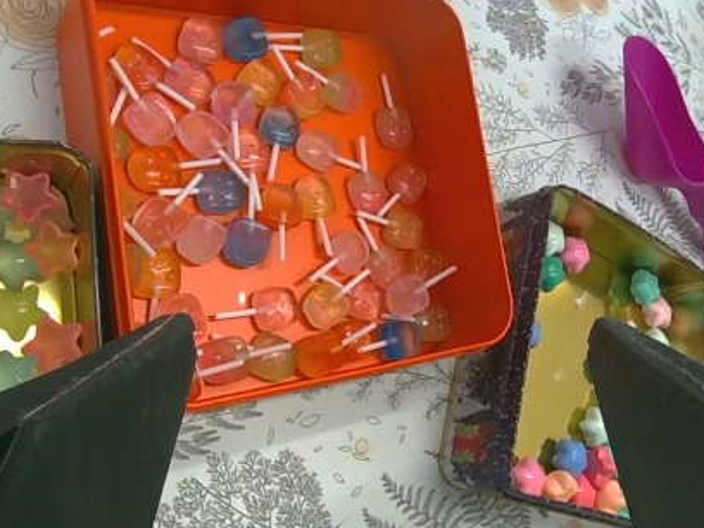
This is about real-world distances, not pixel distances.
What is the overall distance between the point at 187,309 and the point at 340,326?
0.079 metres

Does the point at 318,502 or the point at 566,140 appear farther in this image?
the point at 566,140

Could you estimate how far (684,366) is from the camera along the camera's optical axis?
10.6 centimetres

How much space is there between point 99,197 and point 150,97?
7.5 centimetres

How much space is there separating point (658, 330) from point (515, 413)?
0.187m

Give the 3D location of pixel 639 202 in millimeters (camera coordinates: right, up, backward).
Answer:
(216, 46, -494)

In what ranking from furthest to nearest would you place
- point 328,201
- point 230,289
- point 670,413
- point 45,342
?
point 328,201
point 230,289
point 45,342
point 670,413

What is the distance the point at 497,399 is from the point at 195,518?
15.2 cm

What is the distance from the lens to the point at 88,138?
262 mm

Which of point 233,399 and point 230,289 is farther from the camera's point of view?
point 230,289

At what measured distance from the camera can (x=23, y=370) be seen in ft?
0.865

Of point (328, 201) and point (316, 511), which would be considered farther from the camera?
point (328, 201)

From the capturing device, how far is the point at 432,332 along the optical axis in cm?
36.2

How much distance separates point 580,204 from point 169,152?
227mm

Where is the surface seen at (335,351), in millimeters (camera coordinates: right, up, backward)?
(-7, -42, -329)

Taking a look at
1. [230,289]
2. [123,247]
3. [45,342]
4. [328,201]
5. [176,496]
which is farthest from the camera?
[328,201]

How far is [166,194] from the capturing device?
305mm

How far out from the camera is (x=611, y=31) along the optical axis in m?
0.512

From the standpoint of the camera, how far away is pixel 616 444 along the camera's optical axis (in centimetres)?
13.0

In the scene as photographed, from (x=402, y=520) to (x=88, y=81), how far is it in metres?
0.251

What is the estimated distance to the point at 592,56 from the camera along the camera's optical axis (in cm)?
49.4

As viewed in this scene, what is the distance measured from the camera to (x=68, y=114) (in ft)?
0.952

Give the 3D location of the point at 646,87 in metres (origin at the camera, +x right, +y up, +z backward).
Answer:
(0.207, 0.124, -0.459)
